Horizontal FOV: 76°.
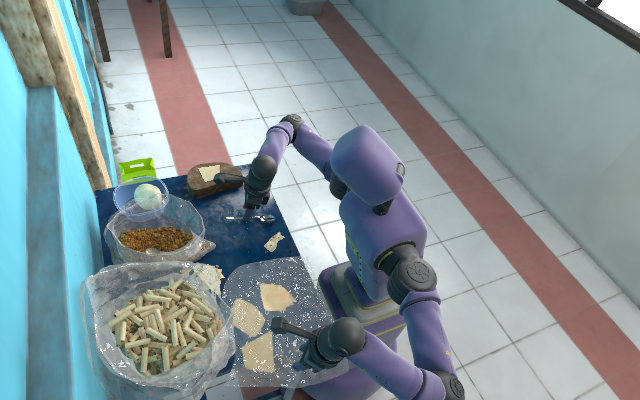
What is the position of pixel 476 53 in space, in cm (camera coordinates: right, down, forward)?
(104.7, -98.0, 273.5)

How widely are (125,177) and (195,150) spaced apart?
0.549 metres

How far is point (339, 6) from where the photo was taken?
3910 mm

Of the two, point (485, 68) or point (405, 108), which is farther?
point (405, 108)

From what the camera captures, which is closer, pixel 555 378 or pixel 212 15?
pixel 555 378

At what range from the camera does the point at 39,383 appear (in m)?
0.603

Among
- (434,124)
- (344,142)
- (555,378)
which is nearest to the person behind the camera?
(344,142)

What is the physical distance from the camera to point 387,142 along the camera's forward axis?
2.672m

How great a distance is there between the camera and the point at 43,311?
67.1 centimetres

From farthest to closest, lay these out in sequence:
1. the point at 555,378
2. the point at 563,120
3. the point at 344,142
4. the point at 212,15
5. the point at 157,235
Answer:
the point at 212,15 → the point at 563,120 → the point at 555,378 → the point at 157,235 → the point at 344,142

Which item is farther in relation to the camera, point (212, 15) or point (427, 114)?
point (212, 15)

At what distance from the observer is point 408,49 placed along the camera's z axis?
132.15 inches

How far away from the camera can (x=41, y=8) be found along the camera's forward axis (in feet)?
3.032

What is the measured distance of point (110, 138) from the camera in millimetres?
2267

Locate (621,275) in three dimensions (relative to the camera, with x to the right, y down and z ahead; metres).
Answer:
(1.597, 0.400, 2.166)

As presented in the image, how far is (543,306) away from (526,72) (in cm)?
135.2

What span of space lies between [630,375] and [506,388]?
2.107 feet

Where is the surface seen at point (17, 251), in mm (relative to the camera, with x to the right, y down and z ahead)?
(-509, 87, 688)

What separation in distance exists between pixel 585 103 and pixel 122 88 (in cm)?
268.5

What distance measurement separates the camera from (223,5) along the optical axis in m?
3.528

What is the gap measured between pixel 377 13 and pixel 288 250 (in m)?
3.147

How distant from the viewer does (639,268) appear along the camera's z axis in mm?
2077

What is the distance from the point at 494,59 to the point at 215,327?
97.59 inches
